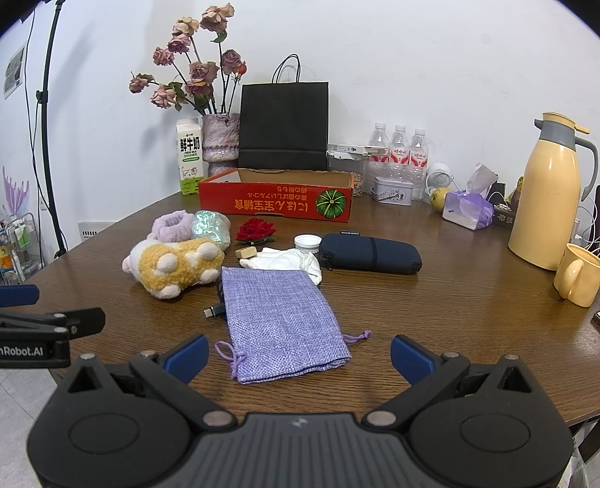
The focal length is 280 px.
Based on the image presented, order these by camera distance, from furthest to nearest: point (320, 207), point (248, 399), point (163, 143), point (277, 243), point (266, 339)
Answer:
1. point (163, 143)
2. point (320, 207)
3. point (277, 243)
4. point (266, 339)
5. point (248, 399)

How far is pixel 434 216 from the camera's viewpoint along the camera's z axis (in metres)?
0.648

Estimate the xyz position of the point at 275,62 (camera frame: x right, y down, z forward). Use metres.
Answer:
(-0.085, -0.661, 0.701)

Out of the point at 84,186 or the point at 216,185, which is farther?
the point at 84,186

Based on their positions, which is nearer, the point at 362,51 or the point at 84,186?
the point at 362,51

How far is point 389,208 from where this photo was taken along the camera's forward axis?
68.2 cm

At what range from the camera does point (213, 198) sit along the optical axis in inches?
22.32

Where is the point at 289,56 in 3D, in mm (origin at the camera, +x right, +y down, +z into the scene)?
(-36, -635, 650)

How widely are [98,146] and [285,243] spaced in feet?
3.596

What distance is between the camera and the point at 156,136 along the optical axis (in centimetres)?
85.9

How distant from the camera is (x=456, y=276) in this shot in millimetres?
370

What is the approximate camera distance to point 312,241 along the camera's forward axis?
0.412 m

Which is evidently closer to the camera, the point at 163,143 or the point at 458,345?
the point at 458,345

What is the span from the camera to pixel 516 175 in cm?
72.3

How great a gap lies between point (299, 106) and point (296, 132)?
0.078 metres

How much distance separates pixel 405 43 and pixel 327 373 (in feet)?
3.058

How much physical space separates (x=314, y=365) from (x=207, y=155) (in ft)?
2.429

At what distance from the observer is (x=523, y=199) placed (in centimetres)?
42.0

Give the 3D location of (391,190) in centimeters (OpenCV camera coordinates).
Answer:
(24.5, -21.9, 71.3)

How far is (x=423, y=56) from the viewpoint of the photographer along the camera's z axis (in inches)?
24.31

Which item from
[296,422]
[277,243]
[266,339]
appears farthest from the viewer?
[277,243]

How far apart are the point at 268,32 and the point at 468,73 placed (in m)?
0.661

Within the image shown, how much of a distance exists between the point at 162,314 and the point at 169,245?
0.075 metres
